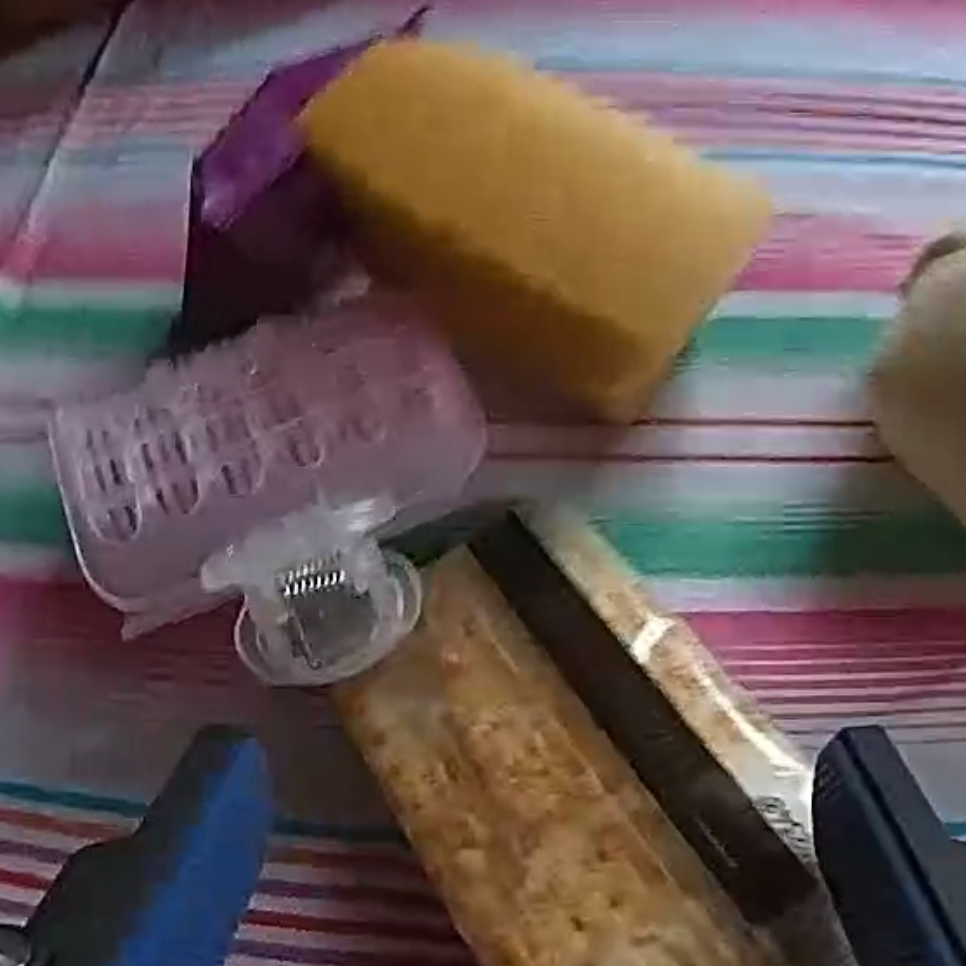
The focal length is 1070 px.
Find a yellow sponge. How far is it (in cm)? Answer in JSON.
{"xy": [566, 243], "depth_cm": 15.0}
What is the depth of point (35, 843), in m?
0.15
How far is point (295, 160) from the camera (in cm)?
16.1
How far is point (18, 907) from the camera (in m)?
0.15
